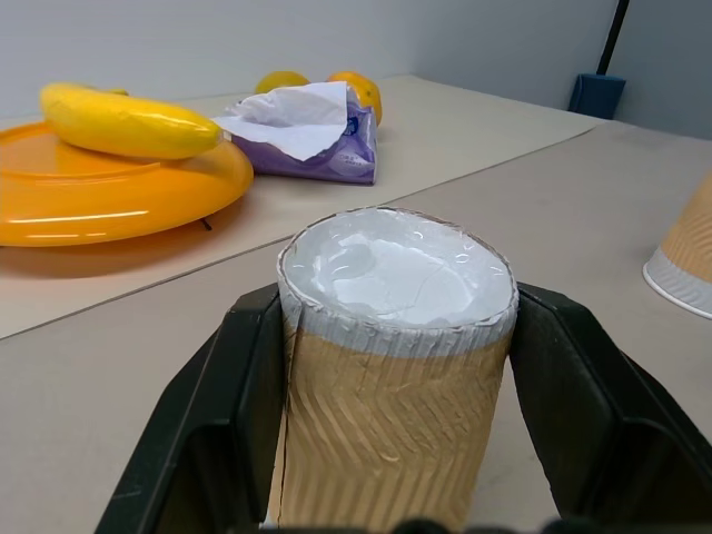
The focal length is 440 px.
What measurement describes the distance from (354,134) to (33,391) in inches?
11.07

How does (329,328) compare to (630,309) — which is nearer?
(329,328)

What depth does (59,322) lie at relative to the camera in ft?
0.65

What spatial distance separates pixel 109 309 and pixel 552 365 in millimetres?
200

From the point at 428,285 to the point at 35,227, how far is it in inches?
8.21

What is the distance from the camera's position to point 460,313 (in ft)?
0.28

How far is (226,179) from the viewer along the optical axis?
270 mm

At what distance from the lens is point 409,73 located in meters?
0.89

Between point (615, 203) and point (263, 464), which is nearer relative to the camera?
point (263, 464)

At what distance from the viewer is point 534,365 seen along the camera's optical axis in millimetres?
86

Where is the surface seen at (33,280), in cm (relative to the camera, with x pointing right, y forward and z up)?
(-16.7, 22.2, -0.6)

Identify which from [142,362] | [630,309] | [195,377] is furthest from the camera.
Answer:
[630,309]

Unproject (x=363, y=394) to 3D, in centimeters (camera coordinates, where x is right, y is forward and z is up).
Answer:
(0.1, 8.0, -2.3)

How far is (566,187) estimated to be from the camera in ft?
1.28

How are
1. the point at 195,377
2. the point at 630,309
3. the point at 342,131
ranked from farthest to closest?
the point at 342,131, the point at 630,309, the point at 195,377

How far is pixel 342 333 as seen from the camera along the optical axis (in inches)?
3.05

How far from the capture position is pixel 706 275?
23.1cm

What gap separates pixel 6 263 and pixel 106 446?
153 millimetres

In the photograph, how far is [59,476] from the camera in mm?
135

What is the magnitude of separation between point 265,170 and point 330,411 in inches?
12.00

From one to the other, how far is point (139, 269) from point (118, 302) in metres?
0.03

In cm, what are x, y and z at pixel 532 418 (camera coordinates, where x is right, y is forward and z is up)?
(3.4, 8.5, -3.0)

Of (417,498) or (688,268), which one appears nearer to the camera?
(417,498)
